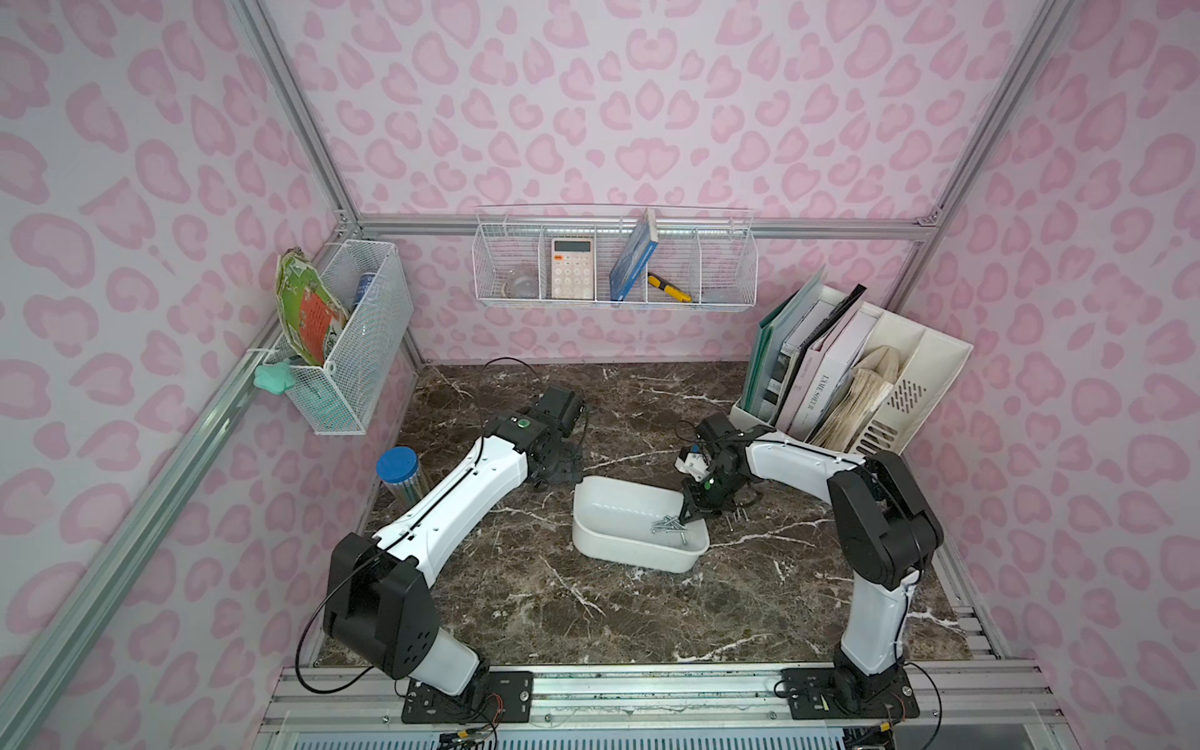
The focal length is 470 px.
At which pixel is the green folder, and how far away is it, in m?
(767, 330), 0.848 m
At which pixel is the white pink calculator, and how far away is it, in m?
(572, 258), 0.964 m
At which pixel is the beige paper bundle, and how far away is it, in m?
(879, 370), 0.993 m
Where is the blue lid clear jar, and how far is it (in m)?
(397, 466), 0.797 m
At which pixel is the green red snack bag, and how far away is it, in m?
(313, 314), 0.778 m
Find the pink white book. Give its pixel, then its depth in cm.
(829, 364), 87.9 cm
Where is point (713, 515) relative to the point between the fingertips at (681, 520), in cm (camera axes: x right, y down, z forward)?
5.0, -2.5, -6.5
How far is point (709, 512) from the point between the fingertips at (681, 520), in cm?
9.1
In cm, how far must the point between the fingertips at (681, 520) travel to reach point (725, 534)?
9.2
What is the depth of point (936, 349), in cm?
88.9
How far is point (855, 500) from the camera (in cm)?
51.5
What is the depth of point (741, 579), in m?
0.870
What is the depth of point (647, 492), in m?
0.916
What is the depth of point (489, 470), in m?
0.532
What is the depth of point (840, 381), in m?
0.890
